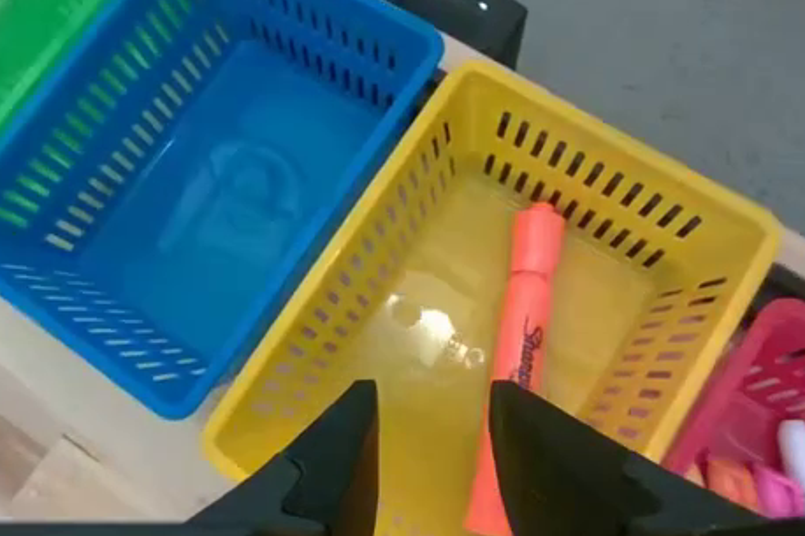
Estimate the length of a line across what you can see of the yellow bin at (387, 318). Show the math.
Actual span ≈ 11.2 cm
Edge pixels: (335, 235), (658, 459)
Span in the image = √((658 - 335)² + (459 - 235)²) = 393 px
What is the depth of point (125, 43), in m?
0.214
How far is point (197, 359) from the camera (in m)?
0.225
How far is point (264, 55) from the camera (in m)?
0.253
